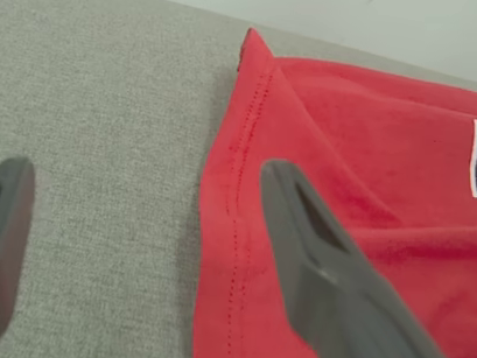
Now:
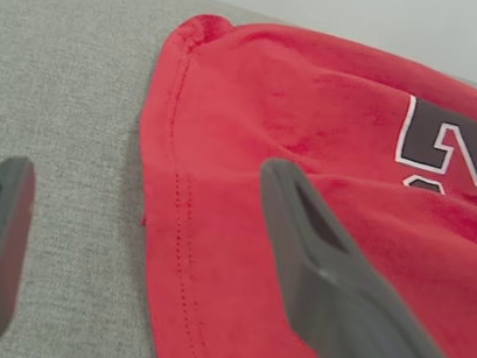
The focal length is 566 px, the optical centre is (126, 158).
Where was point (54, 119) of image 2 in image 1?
[121, 175]
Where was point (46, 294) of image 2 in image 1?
out of view
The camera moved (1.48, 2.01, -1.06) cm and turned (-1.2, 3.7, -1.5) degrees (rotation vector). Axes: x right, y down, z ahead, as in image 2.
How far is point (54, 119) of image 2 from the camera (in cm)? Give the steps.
Match in image 1: (121, 175)
Lens distortion: small
Without the rotation = (121, 175) rotated by (1.2, -3.7, 1.5) degrees = (84, 163)
Parallax in y = 163 - 119 = 44 px
Pixels from centre = 163 - 158 = 5 px
Depth = (focal length × move down - pixels from centre × move ahead) / parallax = (566 × 2.01 - 5 × (-1.06)) / 44 = (1137.66 - (-5.3)) / 44 = 1142.96 / 44 = 26.0 cm
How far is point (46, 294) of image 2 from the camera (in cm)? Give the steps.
Match in image 1: out of view, so can't triangulate
Depth ≈ 19.7 cm
